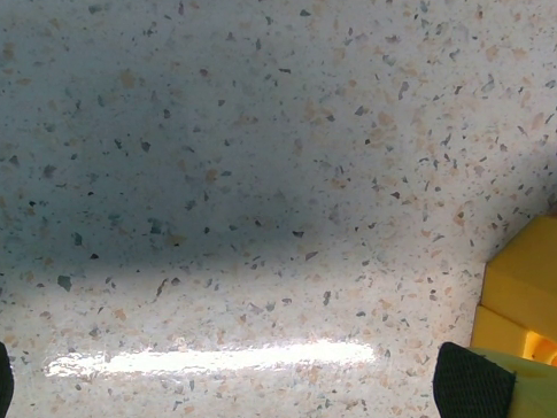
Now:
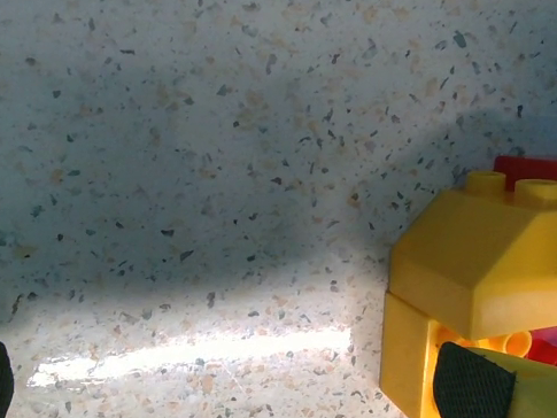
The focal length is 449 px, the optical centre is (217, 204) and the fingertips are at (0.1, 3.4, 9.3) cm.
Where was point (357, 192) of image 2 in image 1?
[463, 211]
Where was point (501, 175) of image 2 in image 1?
out of view
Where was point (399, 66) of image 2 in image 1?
[511, 100]
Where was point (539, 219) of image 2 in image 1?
out of view
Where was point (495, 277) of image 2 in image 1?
out of view
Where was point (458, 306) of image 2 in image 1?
out of view
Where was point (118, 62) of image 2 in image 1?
[276, 79]
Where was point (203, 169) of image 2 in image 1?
[335, 179]
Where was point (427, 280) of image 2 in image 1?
[528, 296]
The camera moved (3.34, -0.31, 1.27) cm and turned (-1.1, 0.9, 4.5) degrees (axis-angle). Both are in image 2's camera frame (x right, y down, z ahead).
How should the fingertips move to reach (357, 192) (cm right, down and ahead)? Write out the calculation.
In image 1: (463, 211)
Lens distortion: small
With the camera's turn undone = (463, 211) rotated by (1.1, -0.9, -4.5) degrees = (453, 183)
Disparity in x = 453 - 357 = 96 px
Pixels from centre = 453 - 217 = 236 px
Depth = (focal length * move right - pixels from centre * move ahead) / disparity = (449 * 3.34 - 236 * 1.27) / 96 = (1499.66 - 299.72) / 96 = 1199.94 / 96 = 12.5 cm
Right of the camera = (x - centre x) * depth / focal length = (357 - 217) * 12.5 / 449 = 3.9 cm
Down from the camera = (y - centre y) * depth / focal length = (192 - 204) * 12.5 / 449 = -0.3 cm
From the fingertips = (right, down, depth) - fingertips = (3.9, -0.3, 12.5) - (0.1, 3.4, 9.3) = (3.8, -3.7, 3.2) cm
Would closing now pinch that exact spot? no
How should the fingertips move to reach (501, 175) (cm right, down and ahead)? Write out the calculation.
In image 1: out of view, so can't triangulate
Depth: about 11.8 cm
Right of the camera = (x - centre x) * depth / focal length = (501 - 217) * 11.8 / 449 = 7.5 cm
Down from the camera = (y - centre y) * depth / focal length = (175 - 204) * 11.8 / 449 = -0.8 cm
From the fingertips = (right, down, depth) - fingertips = (7.5, -0.8, 11.8) - (0.1, 3.4, 9.3) = (7.4, -4.2, 2.5) cm
Would closing now pinch that exact spot? no
